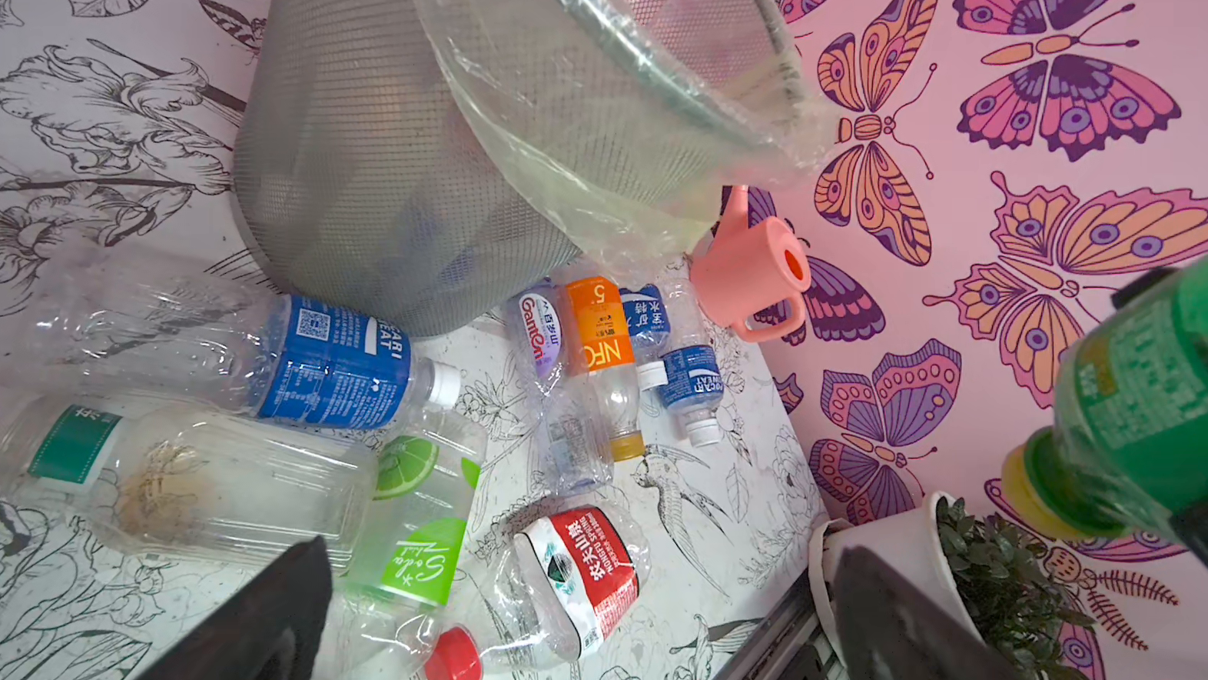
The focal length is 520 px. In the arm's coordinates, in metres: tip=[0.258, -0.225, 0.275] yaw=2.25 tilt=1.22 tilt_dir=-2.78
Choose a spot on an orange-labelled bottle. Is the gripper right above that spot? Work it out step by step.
Orange-labelled bottle: pixel (599, 342)
Going straight down, the gripper lands at: (238, 644)
Offset right in the picture ≈ 0.195 m
Offset up in the picture ≈ 0.210 m
Picture right, in the arm's axes = (cos(yaw), sin(yaw)) = (cos(2.25), sin(2.25)) = (-0.628, 0.778)
Picture up, in the arm's axes = (-sin(yaw), cos(yaw)) = (-0.778, -0.628)
Move = offset right * picture right + offset up * picture up = 0.195 * (-0.628, 0.778) + 0.210 * (-0.778, -0.628) = (-0.286, 0.020) m
New position = tip + move = (0.258, -0.225) + (-0.286, 0.020) = (-0.028, -0.205) m
Distance to move = sqrt((-0.286)^2 + 0.020^2) = 0.287 m
Lined up (within 0.02 m)? 0.287 >= 0.02, so no
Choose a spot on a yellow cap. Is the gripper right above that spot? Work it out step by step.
Yellow cap: pixel (1030, 493)
Going straight down, the gripper lands at: (238, 644)
Offset right in the picture ≈ 0.170 m
Offset up in the picture ≈ 0.035 m
Picture right, in the arm's axes = (cos(yaw), sin(yaw)) = (cos(2.25), sin(2.25)) = (-0.628, 0.778)
Picture up, in the arm's axes = (-sin(yaw), cos(yaw)) = (-0.778, -0.628)
Move = offset right * picture right + offset up * picture up = 0.170 * (-0.628, 0.778) + 0.035 * (-0.778, -0.628) = (-0.134, 0.110) m
New position = tip + move = (0.258, -0.225) + (-0.134, 0.110) = (0.124, -0.115) m
Distance to move = sqrt((-0.134)^2 + 0.110^2) = 0.173 m
Lined up (within 0.02 m)? 0.173 >= 0.02, so no
